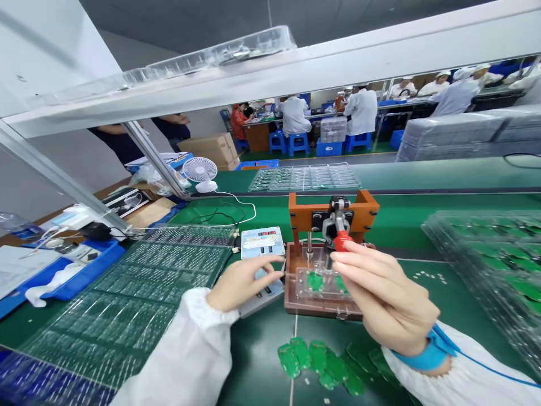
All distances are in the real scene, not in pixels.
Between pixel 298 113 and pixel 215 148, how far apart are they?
1.93m

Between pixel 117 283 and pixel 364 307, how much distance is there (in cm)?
61.4

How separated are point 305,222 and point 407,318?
16.7cm

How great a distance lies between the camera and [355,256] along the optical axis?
0.15m

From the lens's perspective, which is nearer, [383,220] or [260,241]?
[260,241]

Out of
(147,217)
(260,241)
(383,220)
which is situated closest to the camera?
(260,241)

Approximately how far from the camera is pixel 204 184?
3.044 feet

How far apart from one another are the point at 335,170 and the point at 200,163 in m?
0.68

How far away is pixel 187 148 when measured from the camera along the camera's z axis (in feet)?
6.70

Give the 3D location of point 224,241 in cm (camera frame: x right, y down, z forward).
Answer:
(-14.6, 16.2, 54.5)

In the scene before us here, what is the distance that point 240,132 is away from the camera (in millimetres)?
3938

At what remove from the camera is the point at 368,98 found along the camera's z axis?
2.60 meters

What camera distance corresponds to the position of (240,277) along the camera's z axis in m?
0.28

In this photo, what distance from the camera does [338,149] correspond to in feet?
10.62

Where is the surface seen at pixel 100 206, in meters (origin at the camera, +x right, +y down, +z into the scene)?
(-0.555, 0.016, 0.549)

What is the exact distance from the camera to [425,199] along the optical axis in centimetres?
65.4

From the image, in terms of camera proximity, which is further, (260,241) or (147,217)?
(147,217)

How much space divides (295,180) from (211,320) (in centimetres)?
78.1

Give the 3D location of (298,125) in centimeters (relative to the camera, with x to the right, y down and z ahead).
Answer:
(47.7, -179.8, 309.5)

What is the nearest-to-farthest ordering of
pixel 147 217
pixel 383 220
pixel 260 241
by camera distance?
pixel 260 241, pixel 383 220, pixel 147 217

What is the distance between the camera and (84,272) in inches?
18.62

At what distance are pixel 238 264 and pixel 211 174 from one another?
2.294 feet
